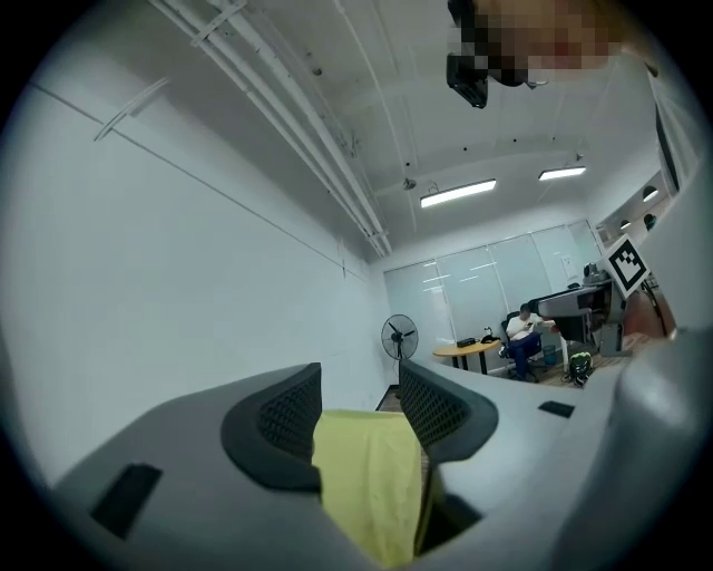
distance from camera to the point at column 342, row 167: 1.38 m
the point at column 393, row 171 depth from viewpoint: 2.48 m
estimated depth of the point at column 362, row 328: 2.36 m
